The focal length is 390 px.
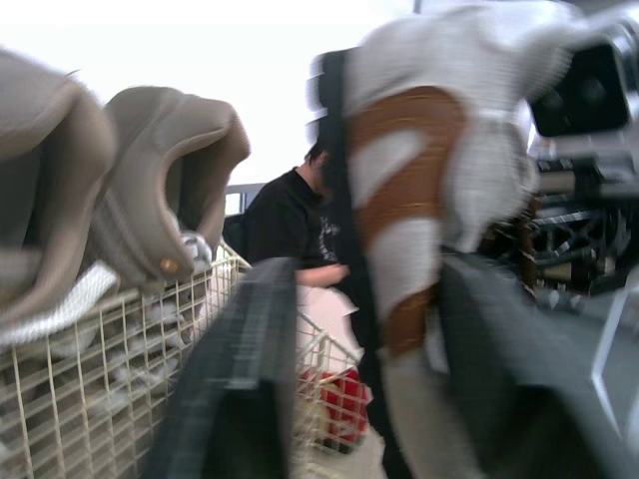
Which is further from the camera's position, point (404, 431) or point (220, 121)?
point (220, 121)

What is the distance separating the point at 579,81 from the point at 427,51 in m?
0.10

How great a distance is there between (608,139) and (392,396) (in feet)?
0.48

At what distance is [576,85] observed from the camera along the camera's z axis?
15.8 centimetres

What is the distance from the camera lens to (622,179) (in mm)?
152

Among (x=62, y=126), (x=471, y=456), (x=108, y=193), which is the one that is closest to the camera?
(x=471, y=456)

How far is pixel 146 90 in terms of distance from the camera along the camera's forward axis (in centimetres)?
22.3

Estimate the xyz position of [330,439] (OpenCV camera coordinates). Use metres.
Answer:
(0.008, 0.181, 0.355)

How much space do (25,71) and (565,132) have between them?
0.701 feet

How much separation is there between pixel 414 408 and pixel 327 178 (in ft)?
0.20

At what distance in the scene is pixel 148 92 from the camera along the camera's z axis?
221 mm

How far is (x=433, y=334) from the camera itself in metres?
0.09

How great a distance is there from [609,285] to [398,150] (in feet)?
0.45

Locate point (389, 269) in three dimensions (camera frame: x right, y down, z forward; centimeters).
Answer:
(1.5, 0.7, 9.1)

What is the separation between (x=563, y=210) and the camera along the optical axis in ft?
0.51

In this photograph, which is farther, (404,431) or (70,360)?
(70,360)

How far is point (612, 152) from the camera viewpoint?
15.9cm

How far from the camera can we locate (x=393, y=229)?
91mm

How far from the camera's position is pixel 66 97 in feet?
0.44

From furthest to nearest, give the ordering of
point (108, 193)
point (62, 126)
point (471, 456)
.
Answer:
point (108, 193)
point (62, 126)
point (471, 456)

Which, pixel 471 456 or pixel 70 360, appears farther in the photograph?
pixel 70 360

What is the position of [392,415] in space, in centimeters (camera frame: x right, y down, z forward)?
(1.7, 4.2, 9.3)

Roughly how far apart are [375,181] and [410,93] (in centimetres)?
2.2
